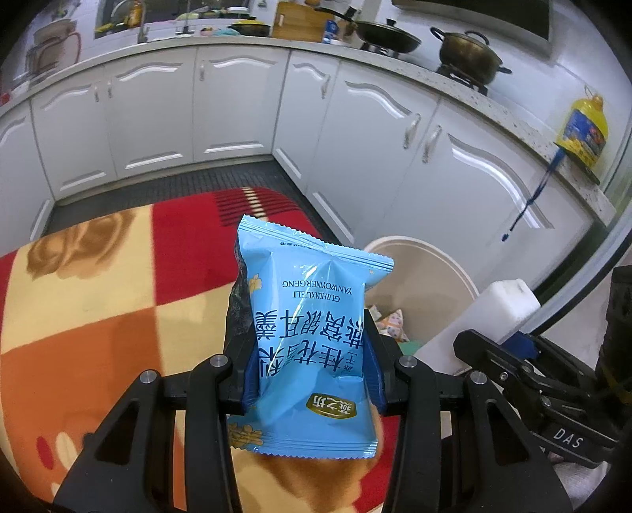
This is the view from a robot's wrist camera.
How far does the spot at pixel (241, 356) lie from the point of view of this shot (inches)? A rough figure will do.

3 in

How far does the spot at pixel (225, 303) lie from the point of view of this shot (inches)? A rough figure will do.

8 in

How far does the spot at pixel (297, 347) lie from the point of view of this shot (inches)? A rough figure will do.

4 in

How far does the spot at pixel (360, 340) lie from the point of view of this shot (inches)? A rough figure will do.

4 in

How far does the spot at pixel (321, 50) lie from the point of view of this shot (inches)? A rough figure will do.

27 in

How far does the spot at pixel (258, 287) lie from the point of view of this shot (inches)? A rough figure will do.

4 in

